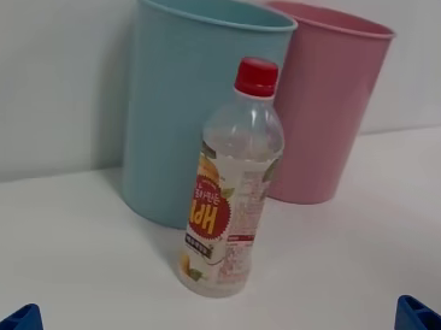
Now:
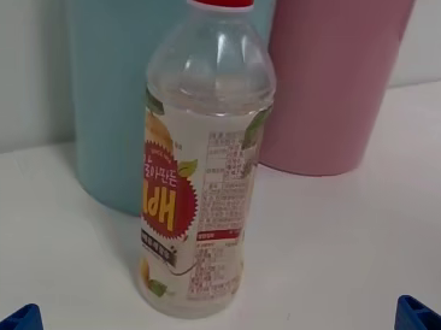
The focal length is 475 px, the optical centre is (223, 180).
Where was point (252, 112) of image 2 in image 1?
[269, 160]
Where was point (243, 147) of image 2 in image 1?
[263, 181]
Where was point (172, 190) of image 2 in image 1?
[215, 207]
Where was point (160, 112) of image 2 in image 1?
[213, 157]
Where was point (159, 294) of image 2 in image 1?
[196, 279]
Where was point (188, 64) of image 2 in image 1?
[234, 128]
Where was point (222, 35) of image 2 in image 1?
[254, 112]
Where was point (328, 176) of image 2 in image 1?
[309, 204]
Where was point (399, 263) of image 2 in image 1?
[360, 268]
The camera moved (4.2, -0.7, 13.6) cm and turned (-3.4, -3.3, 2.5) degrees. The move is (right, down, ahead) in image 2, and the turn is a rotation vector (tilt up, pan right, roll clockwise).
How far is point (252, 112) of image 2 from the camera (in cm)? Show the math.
Match in image 1: (269, 160)
Lens distortion: small
With the camera's turn undone = (269, 160) rotated by (3.4, 3.3, -2.5) degrees = (296, 129)
Shift in x = 296 - 252 = 44 px
Pixels from centre = 296 - 223 = 73 px
Depth = (focal length × move right - pixels from centre × move ahead) / shift = (475 × 4.2 - 73 × 13.6) / 44 = (1995 - 992.8) / 44 = 1002.2 / 44 = 22.8 cm
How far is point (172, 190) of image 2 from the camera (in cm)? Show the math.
Match in image 1: (215, 207)
Lens distortion: small
With the camera's turn undone = (215, 207) rotated by (3.4, 3.3, -2.5) degrees = (243, 179)
Shift in x = 243 - 172 = 71 px
Pixels from centre = 243 - 223 = 20 px
Depth = (focal length × move right - pixels from centre × move ahead) / shift = (475 × 4.2 - 20 × 13.6) / 71 = (1995 - 272) / 71 = 1723 / 71 = 24.3 cm
